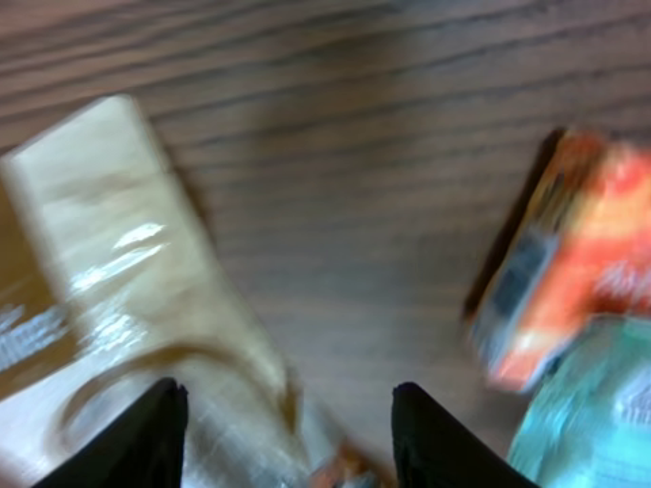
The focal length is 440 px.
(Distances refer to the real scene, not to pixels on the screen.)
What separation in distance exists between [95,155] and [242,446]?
116mm

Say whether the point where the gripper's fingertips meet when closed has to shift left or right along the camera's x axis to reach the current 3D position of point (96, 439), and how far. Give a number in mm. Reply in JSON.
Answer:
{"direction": "left", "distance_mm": 29}

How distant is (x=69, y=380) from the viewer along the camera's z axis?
0.136m

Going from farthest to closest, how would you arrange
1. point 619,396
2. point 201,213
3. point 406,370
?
point 406,370
point 201,213
point 619,396

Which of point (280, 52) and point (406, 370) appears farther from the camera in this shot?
point (406, 370)

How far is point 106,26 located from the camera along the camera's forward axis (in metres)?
0.123

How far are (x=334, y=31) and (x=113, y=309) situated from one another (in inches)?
4.15

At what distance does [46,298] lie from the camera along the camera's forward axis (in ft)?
0.434

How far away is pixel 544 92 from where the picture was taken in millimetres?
128

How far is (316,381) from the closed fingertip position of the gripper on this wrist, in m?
0.080

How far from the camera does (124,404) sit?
143 mm

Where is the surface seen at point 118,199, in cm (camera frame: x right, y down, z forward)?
(-6.4, -1.4, 13.2)

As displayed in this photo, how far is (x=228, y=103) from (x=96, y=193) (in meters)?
0.049

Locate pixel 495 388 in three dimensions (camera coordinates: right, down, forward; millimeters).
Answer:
(64, 55, 171)

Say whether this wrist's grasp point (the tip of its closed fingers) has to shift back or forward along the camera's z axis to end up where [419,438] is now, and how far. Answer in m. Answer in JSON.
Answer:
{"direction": "back", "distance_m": 0.018}

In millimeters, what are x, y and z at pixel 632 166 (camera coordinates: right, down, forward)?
(73, -19, 108)

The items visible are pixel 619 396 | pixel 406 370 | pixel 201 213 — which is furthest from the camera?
pixel 406 370

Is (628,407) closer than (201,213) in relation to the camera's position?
Yes

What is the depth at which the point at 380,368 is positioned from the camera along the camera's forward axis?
16.9 centimetres

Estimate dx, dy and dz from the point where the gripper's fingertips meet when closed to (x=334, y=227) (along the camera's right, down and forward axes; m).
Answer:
(0.009, -0.040, 0.052)

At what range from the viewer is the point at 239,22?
0.122 meters

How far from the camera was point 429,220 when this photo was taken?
14.5 cm

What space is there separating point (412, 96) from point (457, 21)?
2.2cm

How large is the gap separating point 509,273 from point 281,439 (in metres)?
0.107

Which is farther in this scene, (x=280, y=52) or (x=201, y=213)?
(x=201, y=213)

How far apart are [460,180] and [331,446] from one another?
0.120 m

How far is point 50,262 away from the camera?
5.18 inches
